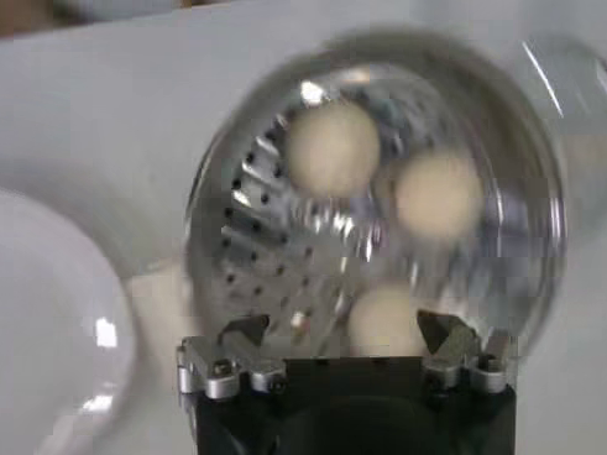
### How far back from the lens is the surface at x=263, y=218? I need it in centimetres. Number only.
33.1

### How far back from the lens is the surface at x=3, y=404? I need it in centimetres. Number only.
43.9

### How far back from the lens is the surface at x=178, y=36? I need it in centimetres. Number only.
43.3

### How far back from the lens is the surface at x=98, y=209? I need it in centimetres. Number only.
43.9

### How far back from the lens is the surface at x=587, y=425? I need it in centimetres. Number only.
65.8

